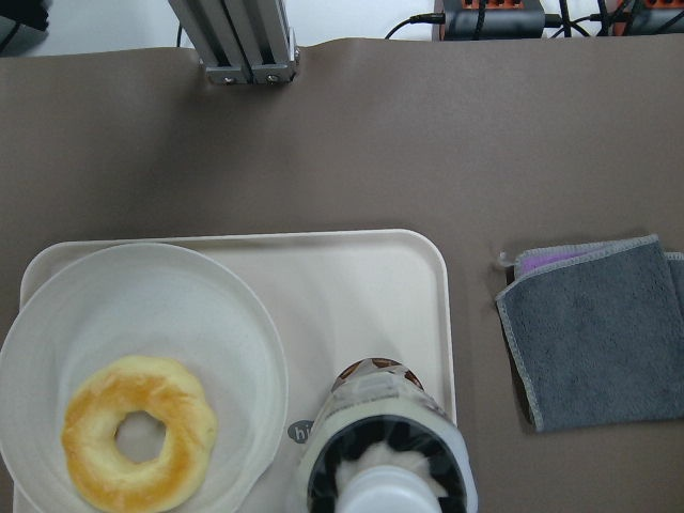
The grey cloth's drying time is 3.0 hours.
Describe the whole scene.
A brown tabletop holds a pale tray with a white round dish and a golden ring-shaped bread on it, next to a container with a white top seen from above. A folded grey cloth with a bit of purple showing lies to the right. Along the far edge are a metal post, black cables and dark devices with orange parts.
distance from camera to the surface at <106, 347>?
Maybe 36.4cm.
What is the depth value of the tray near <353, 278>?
Somewhere near 37.0cm.
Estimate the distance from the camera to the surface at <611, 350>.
About 35.4cm.
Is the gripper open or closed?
No gripper fingers can be clearly seen in this photo, so it isn't possible to tell.
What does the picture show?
A ring-shaped piece of bread sits in a white dish on a pale tray, with a bottle-like container and a folded grey cloth nearby on a brown surface.
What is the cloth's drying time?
The cloth's drying time is 3.0 hours.
